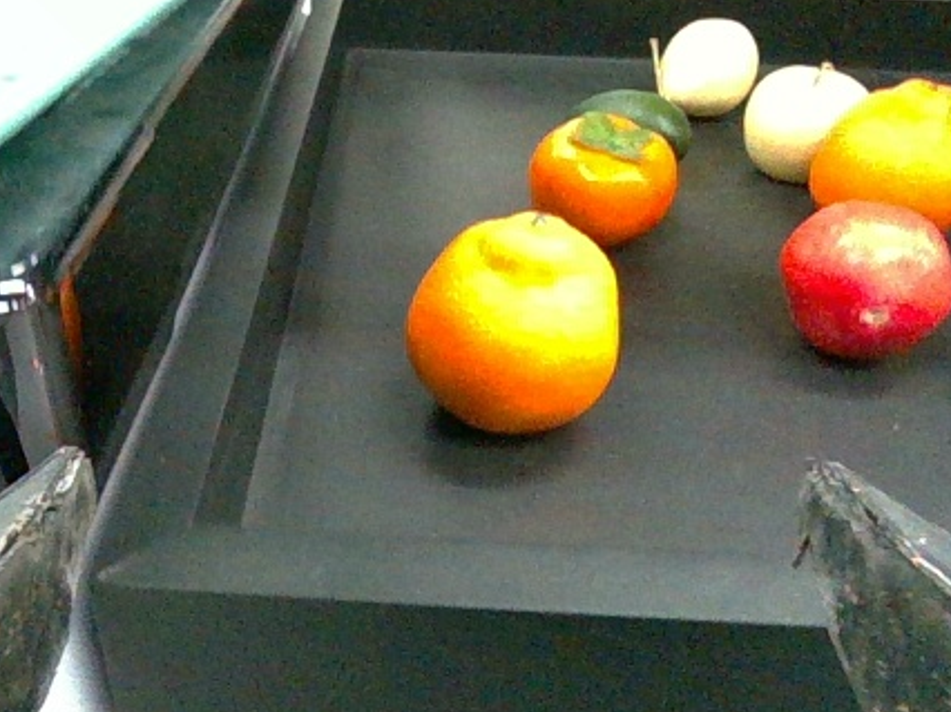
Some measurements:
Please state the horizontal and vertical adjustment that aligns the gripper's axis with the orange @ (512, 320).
4.9 cm right; 11.1 cm down
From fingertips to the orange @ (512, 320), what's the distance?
about 24.9 cm
